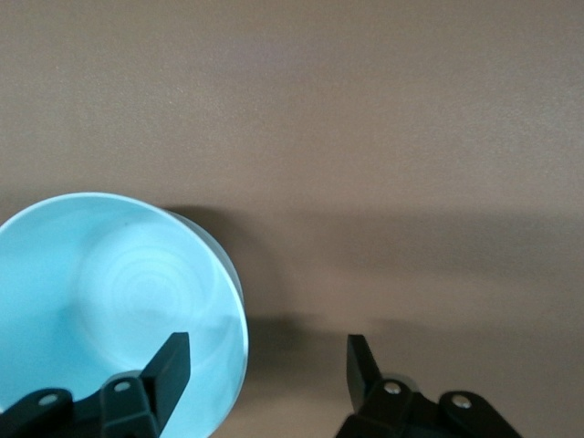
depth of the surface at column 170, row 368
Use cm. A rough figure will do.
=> 13 cm
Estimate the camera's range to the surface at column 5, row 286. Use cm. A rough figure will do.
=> 15 cm
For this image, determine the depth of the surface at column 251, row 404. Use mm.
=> 192 mm
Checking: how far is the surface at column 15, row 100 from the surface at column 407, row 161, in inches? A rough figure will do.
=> 8 in
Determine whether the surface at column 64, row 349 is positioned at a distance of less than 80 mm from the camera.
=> No
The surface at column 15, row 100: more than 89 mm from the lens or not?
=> Yes
